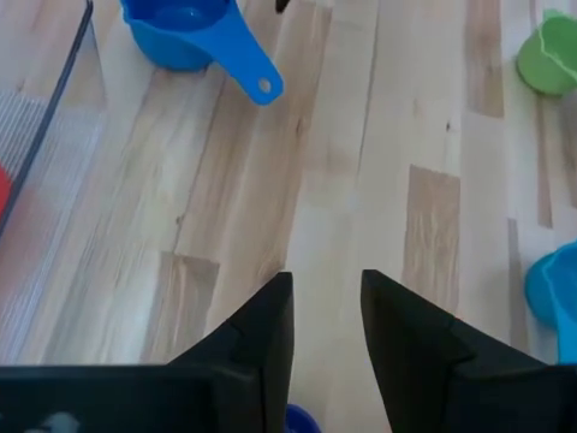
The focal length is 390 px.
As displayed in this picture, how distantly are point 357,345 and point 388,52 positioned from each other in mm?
267

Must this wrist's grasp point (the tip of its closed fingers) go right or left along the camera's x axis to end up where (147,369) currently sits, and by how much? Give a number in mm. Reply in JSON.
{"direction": "left", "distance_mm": 24}

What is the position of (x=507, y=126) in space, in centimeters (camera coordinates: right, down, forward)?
(20.6, -8.4, 36.2)

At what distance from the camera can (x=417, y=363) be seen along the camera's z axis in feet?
0.23

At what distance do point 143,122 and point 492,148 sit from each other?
29.9 cm

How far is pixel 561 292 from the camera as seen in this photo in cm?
30.5

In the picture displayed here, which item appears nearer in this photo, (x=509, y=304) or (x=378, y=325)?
(x=378, y=325)

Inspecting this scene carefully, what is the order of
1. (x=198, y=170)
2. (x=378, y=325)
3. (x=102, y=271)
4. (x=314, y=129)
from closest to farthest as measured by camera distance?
(x=378, y=325) < (x=102, y=271) < (x=198, y=170) < (x=314, y=129)

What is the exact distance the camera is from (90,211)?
0.866 feet

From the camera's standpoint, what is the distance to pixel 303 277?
0.28 m

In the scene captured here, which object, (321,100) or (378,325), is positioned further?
(321,100)

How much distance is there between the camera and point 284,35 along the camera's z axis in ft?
1.15

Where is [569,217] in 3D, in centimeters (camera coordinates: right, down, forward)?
(24.8, 0.1, 34.0)

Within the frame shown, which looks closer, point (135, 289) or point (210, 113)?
point (135, 289)

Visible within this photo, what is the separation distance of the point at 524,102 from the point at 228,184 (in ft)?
0.99

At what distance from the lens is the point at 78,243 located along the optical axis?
0.26m

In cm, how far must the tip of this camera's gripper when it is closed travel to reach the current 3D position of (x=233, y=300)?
16.4

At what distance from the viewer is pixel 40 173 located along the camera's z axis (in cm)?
26.6

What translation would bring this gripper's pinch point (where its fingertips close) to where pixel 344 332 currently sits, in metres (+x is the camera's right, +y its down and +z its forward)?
(0.028, 0.060, 0.159)

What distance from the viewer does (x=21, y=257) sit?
0.25 m

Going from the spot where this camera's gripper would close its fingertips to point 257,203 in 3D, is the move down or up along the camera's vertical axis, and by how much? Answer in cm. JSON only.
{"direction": "up", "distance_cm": 3.0}

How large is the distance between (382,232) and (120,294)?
19.1 cm

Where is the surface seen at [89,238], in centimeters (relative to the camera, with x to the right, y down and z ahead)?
(-13.2, 1.5, 25.8)

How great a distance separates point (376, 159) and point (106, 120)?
0.21m

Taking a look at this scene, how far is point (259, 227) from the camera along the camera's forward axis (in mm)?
283

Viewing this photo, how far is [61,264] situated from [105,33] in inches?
7.50

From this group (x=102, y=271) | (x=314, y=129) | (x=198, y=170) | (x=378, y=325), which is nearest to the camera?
(x=378, y=325)
